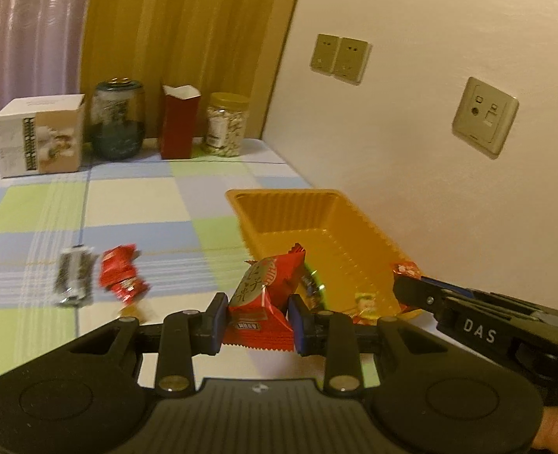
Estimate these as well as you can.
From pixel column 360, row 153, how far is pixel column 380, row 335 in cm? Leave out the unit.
48.4

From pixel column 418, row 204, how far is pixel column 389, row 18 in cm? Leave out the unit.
34.1

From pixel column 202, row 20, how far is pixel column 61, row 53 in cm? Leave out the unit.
97.6

